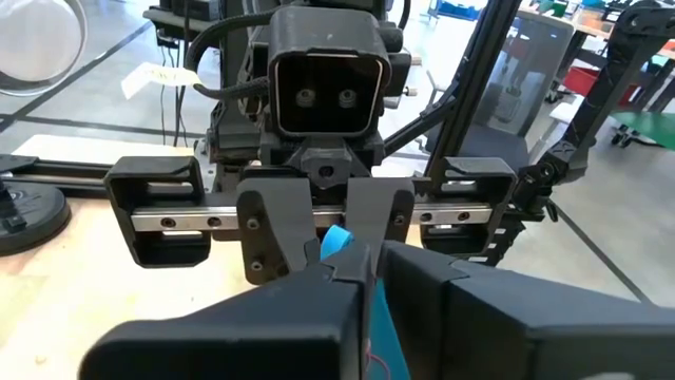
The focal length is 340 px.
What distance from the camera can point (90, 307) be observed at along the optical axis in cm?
40.5

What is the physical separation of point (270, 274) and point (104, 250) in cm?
43.5

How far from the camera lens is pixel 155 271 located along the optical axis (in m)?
0.461

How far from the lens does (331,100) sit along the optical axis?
0.149 metres

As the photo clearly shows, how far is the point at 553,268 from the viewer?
6.113ft

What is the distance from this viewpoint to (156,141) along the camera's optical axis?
2.217 m

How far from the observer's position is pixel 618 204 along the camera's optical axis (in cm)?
260.2

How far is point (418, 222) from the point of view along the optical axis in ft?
0.569

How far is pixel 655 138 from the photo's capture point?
285.1 cm

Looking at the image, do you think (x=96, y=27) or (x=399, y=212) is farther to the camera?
(x=96, y=27)

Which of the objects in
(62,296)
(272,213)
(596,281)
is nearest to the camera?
(272,213)

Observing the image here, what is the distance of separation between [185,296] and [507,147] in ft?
5.759

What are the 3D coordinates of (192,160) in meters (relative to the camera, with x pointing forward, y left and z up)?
(0.148, 0.064, 0.014)

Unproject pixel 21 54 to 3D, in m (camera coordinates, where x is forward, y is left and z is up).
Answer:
(0.339, 0.318, 0.139)

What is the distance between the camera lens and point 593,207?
2.487 metres

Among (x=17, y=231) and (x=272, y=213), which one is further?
(x=17, y=231)

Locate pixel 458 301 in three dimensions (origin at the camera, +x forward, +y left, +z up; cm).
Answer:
(6.0, -2.1, -1.9)

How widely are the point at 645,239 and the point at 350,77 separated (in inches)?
117.21

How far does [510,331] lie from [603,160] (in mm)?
4069

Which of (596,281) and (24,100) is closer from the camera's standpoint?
(596,281)

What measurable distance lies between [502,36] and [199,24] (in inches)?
33.54

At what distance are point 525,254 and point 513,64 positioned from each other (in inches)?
41.41

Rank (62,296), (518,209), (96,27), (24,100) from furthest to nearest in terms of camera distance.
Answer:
(96,27) → (24,100) → (518,209) → (62,296)
